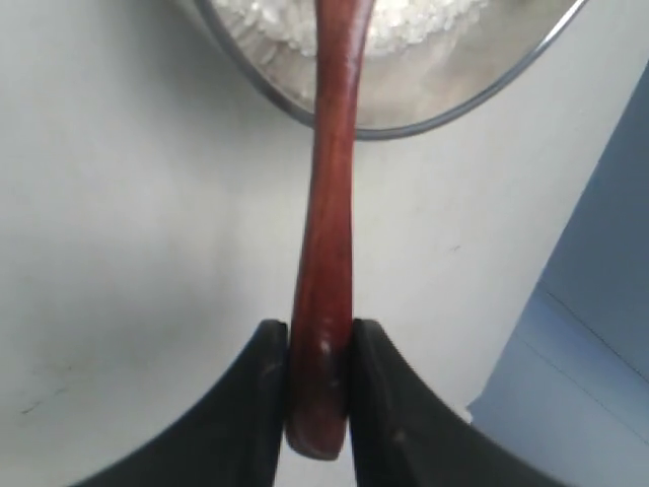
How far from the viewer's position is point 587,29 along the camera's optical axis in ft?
0.912

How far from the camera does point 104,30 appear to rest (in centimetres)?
13.1

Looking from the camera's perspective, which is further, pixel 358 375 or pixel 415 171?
pixel 415 171

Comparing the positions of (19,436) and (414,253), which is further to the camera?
(414,253)

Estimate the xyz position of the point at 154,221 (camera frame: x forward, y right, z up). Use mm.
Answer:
(177, -60, 0)

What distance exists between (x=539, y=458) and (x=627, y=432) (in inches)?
7.75

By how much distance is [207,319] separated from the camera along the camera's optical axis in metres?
0.229

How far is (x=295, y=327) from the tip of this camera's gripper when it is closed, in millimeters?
21

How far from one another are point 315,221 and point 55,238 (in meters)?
0.101

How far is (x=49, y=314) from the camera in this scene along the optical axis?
0.570 feet

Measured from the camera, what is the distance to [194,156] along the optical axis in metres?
0.171

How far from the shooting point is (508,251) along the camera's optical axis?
1.371 ft

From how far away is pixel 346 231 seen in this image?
0.101 metres

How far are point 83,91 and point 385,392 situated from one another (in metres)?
0.112

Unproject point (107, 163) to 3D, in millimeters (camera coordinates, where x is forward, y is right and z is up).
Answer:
(154, -66, 17)

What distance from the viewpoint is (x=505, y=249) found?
409 millimetres

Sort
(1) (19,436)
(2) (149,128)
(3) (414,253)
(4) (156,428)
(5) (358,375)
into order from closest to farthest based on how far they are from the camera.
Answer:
(5) (358,375)
(2) (149,128)
(1) (19,436)
(4) (156,428)
(3) (414,253)

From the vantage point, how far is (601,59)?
31.0 centimetres

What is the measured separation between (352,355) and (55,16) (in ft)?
0.350

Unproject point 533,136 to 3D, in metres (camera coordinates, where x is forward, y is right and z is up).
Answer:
(0.317, 0.132, 0.053)

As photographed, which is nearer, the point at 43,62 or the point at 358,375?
the point at 358,375

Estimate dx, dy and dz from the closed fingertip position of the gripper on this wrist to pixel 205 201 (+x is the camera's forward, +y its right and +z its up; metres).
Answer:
(0.066, -0.043, 0.039)

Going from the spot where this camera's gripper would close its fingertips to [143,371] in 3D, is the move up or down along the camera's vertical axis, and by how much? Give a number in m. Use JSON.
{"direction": "down", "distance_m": 0.035}

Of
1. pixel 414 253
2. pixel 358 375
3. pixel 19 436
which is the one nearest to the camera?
pixel 358 375

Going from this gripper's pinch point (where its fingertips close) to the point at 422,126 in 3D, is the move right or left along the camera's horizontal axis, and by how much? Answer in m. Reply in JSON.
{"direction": "right", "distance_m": 0.026}

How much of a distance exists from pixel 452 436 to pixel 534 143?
0.952 ft

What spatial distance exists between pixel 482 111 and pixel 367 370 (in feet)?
0.675
